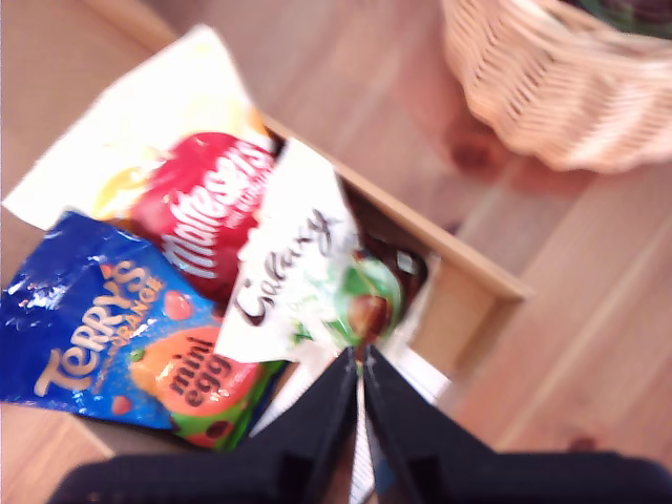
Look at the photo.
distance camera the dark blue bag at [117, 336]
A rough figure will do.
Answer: About 26 cm
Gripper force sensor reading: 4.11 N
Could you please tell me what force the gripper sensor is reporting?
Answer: It reports 4.11 N.
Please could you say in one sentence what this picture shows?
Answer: The picture shows a dark gripper above a cardboard box holding bags of chocolate, with a wicker basket nearby on a wooden surface.
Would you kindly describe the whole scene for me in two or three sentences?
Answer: Several colourful bags of sweets, with names including Maltesers, Galaxy and Terry's, lie in an open cardboard box on a wooden surface. A pale woven basket is partly visible at the top right. Dark gripper fingers reach in from the bottom of the view.
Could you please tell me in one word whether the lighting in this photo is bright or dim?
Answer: Bright
